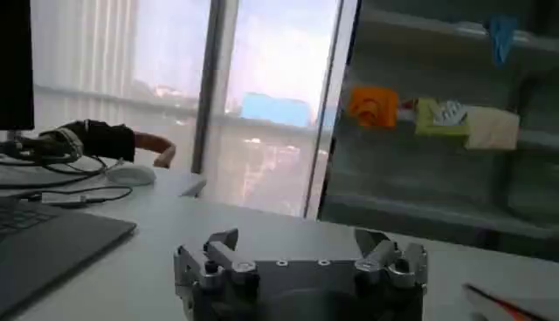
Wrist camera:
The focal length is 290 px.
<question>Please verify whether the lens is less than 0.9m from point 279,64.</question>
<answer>No.</answer>
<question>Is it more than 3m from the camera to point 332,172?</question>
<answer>No.</answer>
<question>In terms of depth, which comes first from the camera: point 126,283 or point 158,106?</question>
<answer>Point 126,283.</answer>
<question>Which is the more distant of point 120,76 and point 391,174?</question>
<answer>Point 120,76.</answer>
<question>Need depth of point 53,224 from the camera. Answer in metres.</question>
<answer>Approx. 0.37m.</answer>
